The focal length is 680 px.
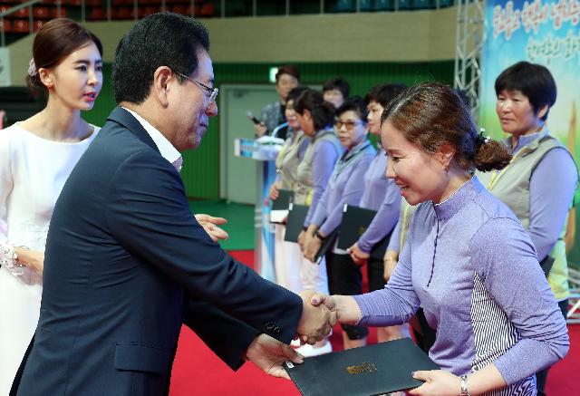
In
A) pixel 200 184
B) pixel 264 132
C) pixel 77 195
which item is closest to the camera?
pixel 77 195

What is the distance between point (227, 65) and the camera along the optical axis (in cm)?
1098

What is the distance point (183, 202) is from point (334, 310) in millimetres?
604

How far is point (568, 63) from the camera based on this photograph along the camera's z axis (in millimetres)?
4809

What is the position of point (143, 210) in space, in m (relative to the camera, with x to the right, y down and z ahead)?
(-0.29, 0.03, 1.37)

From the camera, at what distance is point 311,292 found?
6.01 ft

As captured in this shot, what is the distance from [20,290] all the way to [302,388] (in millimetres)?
1237

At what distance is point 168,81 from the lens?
1.52 metres

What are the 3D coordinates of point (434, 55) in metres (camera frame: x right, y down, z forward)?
(1.92, -1.89, 9.05)

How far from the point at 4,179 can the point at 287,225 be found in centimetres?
237

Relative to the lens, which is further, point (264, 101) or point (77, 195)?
point (264, 101)

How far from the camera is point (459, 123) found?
164cm

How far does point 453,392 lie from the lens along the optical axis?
1.55 meters

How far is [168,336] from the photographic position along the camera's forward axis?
1471 mm

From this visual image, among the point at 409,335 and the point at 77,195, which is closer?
the point at 77,195

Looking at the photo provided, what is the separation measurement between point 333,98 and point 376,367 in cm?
383

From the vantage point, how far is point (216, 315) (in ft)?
5.93

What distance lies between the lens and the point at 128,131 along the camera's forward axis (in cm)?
147

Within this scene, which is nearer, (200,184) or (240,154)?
(240,154)

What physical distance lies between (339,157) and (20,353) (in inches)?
95.5

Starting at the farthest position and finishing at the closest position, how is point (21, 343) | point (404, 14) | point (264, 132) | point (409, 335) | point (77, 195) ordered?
point (404, 14)
point (264, 132)
point (409, 335)
point (21, 343)
point (77, 195)

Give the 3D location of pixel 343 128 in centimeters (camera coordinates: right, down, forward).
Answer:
(31, -41, 401)

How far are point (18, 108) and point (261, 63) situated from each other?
3713mm
